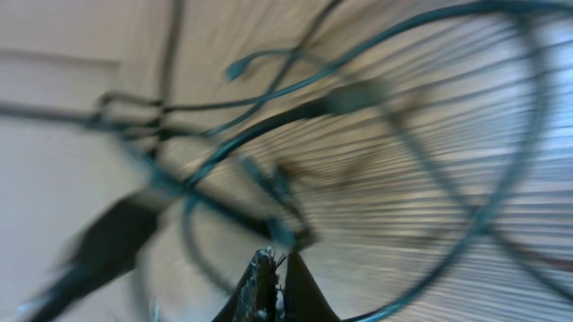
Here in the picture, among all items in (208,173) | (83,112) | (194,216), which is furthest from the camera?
(83,112)

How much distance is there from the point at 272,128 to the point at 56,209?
77.5 cm

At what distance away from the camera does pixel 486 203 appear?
12.7 centimetres

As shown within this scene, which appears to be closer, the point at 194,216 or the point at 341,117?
the point at 341,117

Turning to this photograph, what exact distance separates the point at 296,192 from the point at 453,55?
0.468 feet

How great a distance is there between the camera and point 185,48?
0.385 meters

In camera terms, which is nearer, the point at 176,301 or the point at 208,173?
the point at 208,173

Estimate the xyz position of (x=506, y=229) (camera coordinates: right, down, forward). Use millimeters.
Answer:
(95, 30, 123)

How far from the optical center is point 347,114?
183mm

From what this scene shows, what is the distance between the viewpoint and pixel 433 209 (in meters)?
0.147

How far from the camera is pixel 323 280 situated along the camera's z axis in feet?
0.722

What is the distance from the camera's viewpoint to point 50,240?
0.723 m

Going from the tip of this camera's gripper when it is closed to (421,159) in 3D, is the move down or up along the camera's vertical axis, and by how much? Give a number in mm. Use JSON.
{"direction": "up", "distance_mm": 35}

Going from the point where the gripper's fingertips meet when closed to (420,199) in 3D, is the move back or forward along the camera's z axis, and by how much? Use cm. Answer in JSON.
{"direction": "forward", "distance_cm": 5.7}

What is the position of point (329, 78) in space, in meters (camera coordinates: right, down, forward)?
(0.030, -0.054, 0.191)

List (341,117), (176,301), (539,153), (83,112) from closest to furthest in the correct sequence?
(539,153) → (341,117) → (176,301) → (83,112)

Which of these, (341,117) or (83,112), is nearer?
(341,117)

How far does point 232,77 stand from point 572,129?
257mm

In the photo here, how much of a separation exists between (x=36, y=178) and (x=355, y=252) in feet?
2.841

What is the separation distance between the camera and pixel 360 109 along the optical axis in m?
0.175

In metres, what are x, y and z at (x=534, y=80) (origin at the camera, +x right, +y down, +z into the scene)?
(0.096, -0.030, 0.110)

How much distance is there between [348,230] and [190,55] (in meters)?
0.307

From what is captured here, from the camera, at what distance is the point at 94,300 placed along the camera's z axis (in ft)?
2.443

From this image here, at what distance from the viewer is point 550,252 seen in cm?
11.2

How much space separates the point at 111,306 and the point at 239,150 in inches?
28.97

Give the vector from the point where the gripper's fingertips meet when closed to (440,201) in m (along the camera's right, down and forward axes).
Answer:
(0.078, -0.014, 0.049)

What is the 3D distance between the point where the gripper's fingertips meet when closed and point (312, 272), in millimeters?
147
